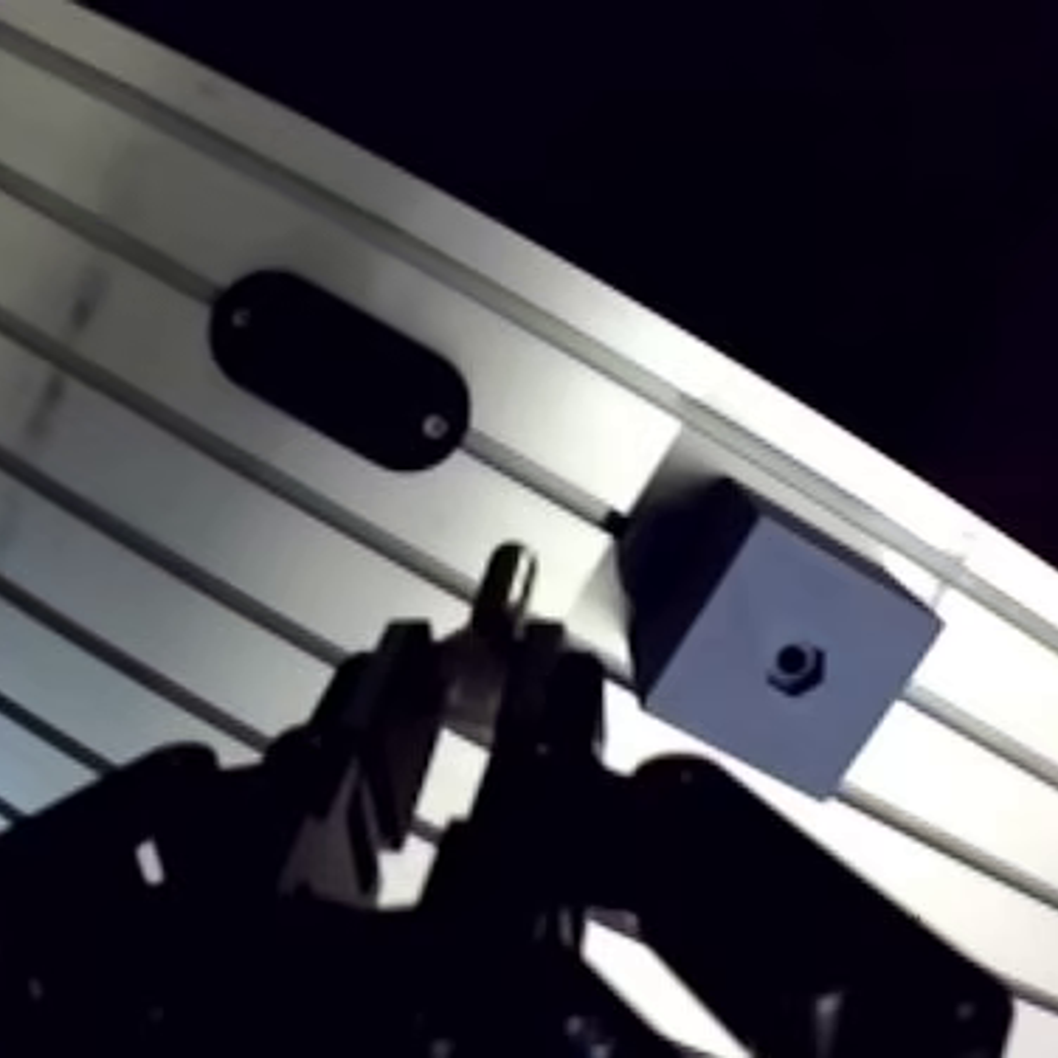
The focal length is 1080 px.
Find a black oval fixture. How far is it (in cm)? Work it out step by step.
Location: (310, 353)
Endpoints: (308, 422), (370, 315)
Size in pixels = √((370 - 308)² + (422 - 315)²) = 124 px
True size ≈ 4.4 cm
Depth = focal length · true size / size in pixels = 1080 · 4.4 / 124 = 38.3 cm
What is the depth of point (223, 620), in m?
0.395
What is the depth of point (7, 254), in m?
0.351
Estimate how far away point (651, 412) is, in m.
0.392
